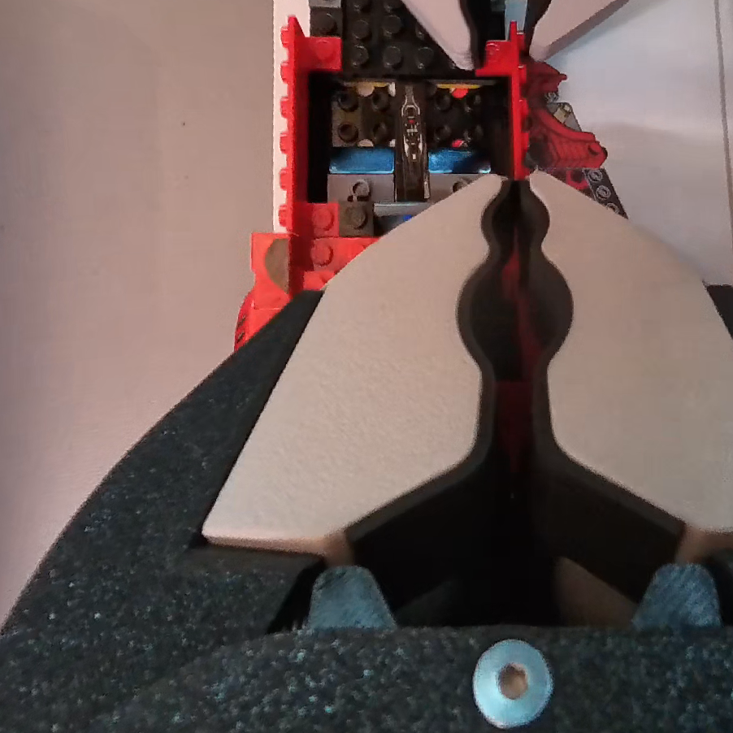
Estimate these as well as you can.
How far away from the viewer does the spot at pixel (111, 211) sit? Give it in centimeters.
17.8 centimeters or so.

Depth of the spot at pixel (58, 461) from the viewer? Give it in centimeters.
About 18.6 centimeters from the camera.

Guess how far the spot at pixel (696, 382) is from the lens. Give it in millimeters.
75 millimeters, roughly.

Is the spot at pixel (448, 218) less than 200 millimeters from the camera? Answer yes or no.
yes

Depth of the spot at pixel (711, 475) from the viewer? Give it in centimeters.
The depth is 6.6 centimeters.

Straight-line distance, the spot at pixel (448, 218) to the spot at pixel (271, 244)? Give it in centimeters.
5.2 centimeters

